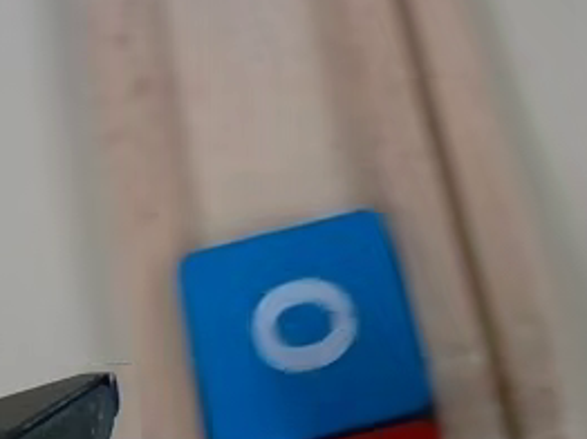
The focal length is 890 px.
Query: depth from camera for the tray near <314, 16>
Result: About 15.1 centimetres.
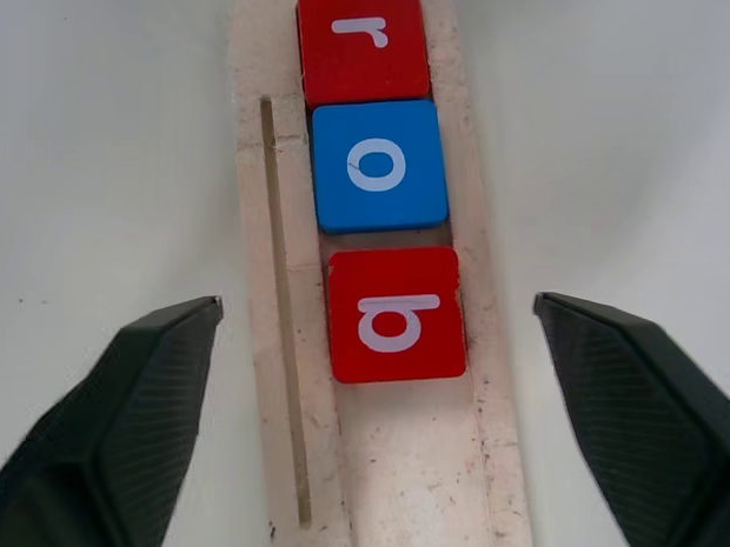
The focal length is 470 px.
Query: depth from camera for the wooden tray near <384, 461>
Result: About 10.6 centimetres.
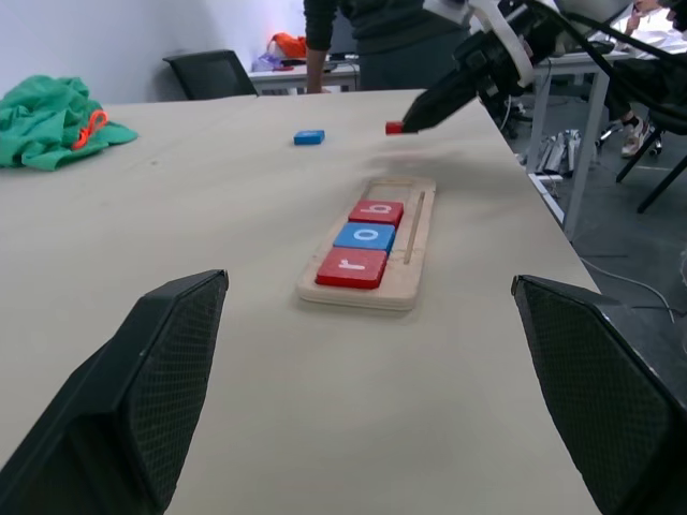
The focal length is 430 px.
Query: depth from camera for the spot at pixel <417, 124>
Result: About 37.5 centimetres.
